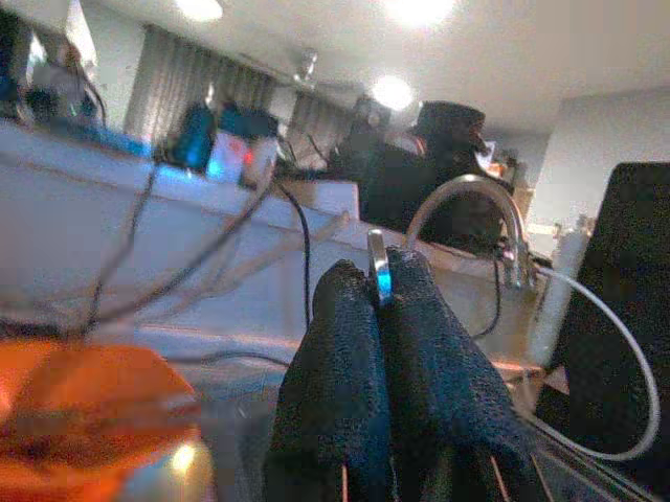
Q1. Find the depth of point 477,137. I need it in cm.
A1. 75.8 cm

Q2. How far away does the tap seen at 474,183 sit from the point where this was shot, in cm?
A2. 48.1 cm

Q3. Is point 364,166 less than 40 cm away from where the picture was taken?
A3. nope

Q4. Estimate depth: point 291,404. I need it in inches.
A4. 2.5 in

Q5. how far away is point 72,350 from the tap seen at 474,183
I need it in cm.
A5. 44.3 cm

